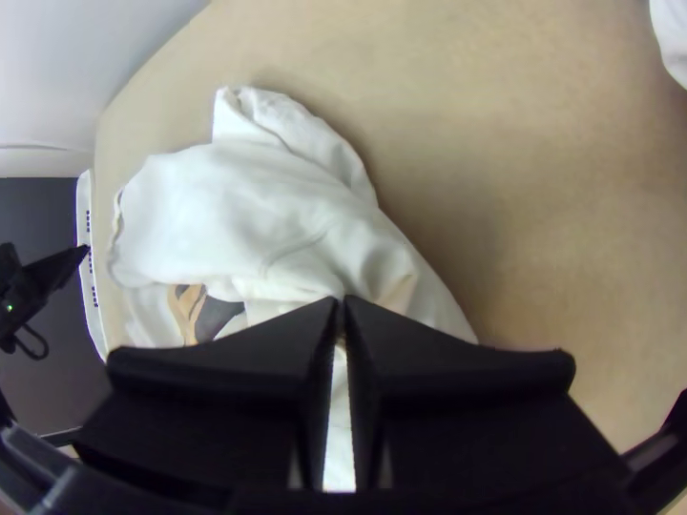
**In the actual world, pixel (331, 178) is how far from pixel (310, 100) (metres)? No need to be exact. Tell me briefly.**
Pixel (331, 178) and pixel (310, 100) are 0.07 metres apart.

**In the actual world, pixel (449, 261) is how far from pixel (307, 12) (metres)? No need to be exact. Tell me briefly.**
Pixel (449, 261) and pixel (307, 12) are 0.21 metres apart.

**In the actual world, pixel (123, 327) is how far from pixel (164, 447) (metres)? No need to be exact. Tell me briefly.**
Pixel (123, 327) and pixel (164, 447) are 0.69 metres apart.

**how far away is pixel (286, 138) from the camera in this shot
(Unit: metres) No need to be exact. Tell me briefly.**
Pixel (286, 138) sits 0.20 metres from the camera.

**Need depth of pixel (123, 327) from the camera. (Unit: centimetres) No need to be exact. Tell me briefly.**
The estimated depth of pixel (123, 327) from the camera is 56 centimetres.

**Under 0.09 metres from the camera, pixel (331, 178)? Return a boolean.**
False

